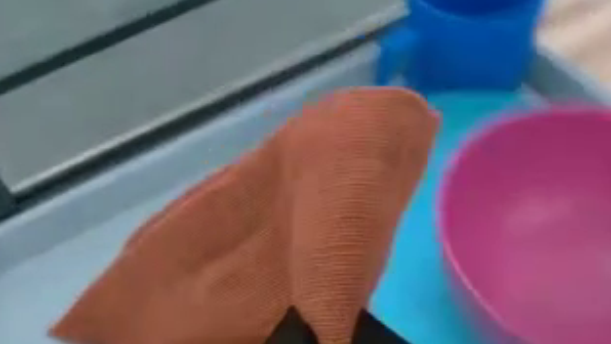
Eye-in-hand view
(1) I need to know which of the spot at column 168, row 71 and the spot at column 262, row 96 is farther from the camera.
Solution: the spot at column 168, row 71
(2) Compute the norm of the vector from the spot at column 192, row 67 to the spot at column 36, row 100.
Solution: 48.8 cm
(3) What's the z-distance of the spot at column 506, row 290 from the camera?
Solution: 35.0 cm
